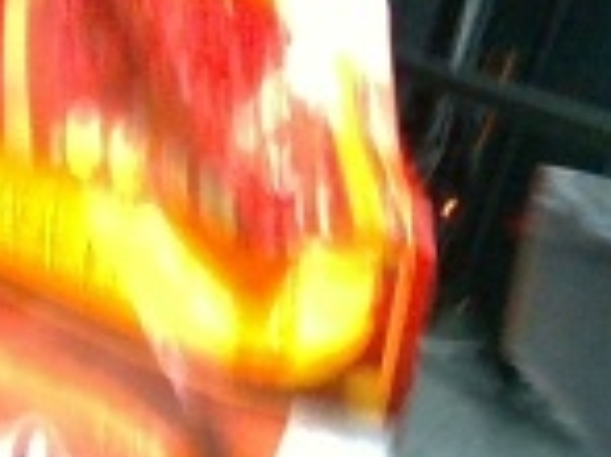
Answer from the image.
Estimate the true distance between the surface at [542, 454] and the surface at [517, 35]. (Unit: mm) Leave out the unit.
904

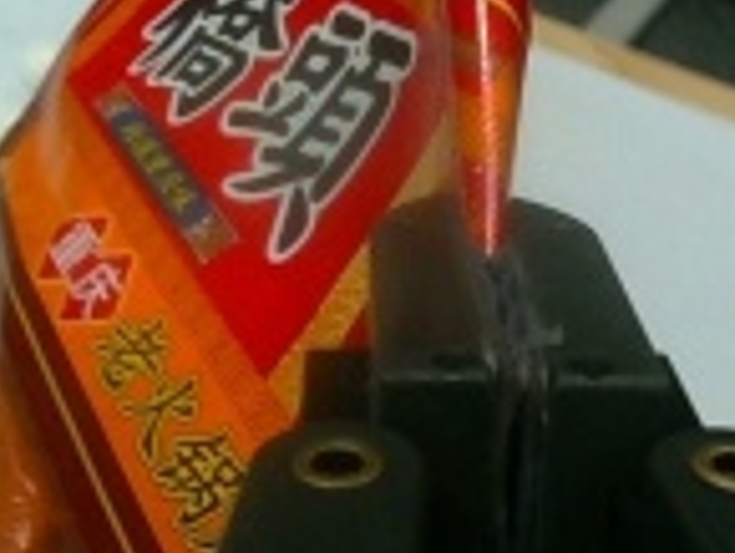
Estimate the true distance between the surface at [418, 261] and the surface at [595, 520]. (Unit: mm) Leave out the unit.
28

